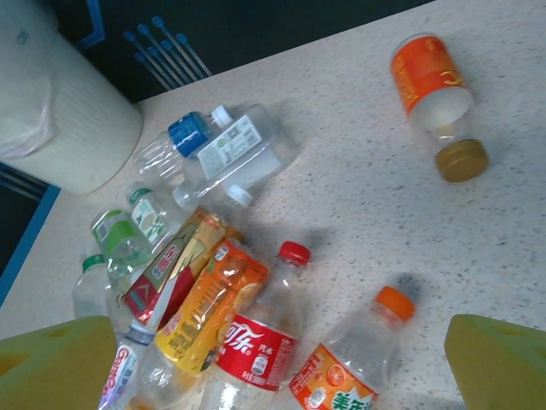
**how far away is the surface at (525,69) from the camera in this shot
Reply in plain English.**
Maybe 33.2 centimetres.

**how far away is the surface at (32,114) from the camera in this shot
Reply in plain English.**
Maybe 43.3 centimetres.

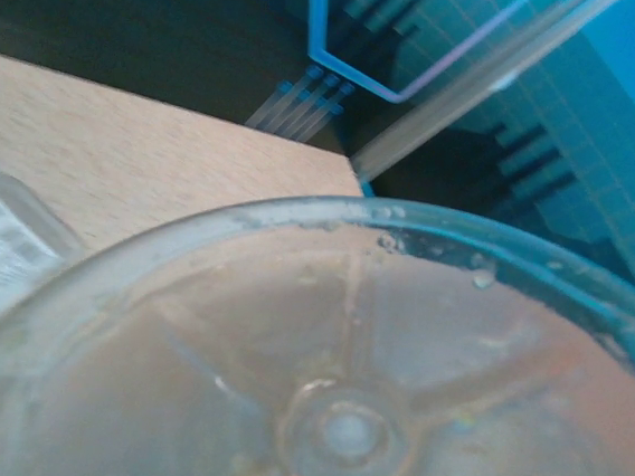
**how far away is the surface at (442,62) from the camera in this shot
Reply in plain English.**
Maybe 64.9 centimetres.

**how far away is the surface at (309,49) from the camera in this shot
Reply in plain English.**
Maybe 53.4 centimetres.

